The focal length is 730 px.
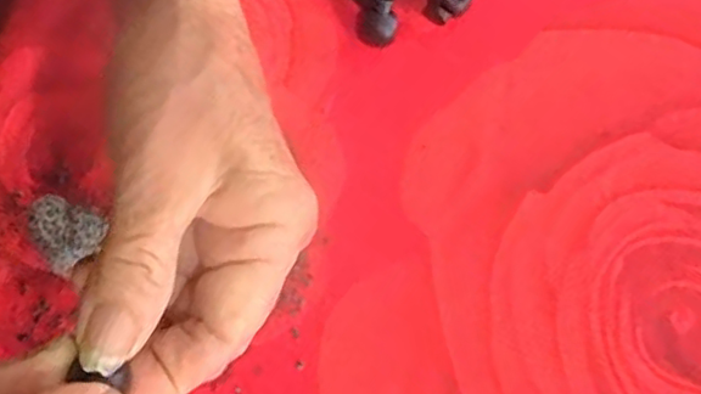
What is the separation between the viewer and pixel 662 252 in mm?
293

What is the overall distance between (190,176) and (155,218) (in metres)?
0.014

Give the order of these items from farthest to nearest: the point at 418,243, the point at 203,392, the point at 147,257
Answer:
1. the point at 418,243
2. the point at 203,392
3. the point at 147,257

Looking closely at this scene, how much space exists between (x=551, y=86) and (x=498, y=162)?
0.131ft

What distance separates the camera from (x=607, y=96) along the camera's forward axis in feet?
1.006

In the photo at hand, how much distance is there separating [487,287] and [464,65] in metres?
0.091

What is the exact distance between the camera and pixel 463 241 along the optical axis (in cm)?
28.6

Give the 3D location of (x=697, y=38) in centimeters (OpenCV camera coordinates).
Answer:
(14.2, -6.6, 31.5)

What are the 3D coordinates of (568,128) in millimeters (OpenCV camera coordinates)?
(86, -28, 302)

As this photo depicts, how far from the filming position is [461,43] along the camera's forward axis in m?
0.305

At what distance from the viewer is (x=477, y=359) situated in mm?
280

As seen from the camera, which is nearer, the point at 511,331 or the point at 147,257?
the point at 147,257

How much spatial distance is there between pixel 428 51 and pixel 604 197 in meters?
0.090

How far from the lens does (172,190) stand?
189 millimetres

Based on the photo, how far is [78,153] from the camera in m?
0.279

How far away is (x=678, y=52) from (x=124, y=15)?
0.736 feet

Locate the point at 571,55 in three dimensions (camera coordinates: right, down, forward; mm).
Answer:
(89, -59, 308)

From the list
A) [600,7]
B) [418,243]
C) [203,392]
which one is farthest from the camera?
[600,7]

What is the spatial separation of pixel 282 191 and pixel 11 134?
128 millimetres

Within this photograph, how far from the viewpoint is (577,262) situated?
28.9 centimetres

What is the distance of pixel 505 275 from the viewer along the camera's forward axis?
28.5 cm

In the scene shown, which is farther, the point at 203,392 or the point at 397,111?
the point at 397,111

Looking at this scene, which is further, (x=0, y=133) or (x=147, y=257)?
(x=0, y=133)
